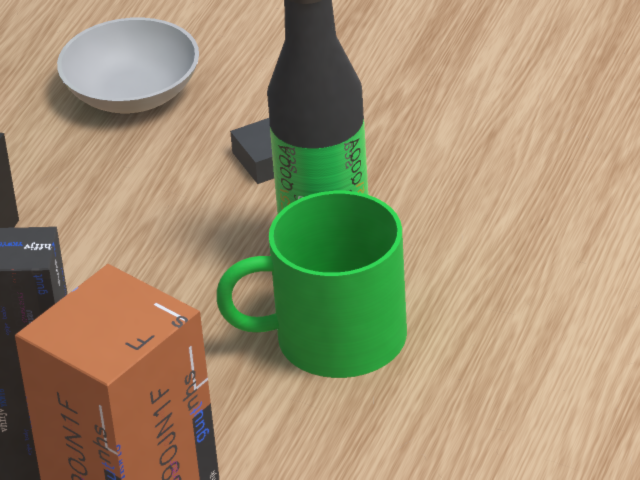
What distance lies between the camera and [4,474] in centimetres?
151.1

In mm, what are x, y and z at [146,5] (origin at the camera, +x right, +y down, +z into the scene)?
(-132, -178, 1912)

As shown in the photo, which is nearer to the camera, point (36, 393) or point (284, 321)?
point (36, 393)

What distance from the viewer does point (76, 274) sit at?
1.673 m

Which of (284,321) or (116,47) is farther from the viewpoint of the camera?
(116,47)

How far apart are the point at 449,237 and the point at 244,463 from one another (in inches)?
9.62

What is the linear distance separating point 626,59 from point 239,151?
0.970 feet

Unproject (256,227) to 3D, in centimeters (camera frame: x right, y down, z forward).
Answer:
(-4.3, -0.8, 170.1)

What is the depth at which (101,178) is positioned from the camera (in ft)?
5.747

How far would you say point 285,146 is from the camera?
1.583m

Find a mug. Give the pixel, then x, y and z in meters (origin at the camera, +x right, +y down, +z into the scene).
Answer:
(330, 305), at (0.006, 0.040, 1.543)

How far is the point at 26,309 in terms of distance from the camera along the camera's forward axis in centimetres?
142.6

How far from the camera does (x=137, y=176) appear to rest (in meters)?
1.751

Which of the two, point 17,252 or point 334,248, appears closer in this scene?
point 17,252

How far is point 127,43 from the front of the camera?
6.067ft

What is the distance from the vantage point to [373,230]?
1.598m

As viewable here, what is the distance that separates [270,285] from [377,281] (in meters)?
0.131

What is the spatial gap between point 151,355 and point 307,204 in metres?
0.282
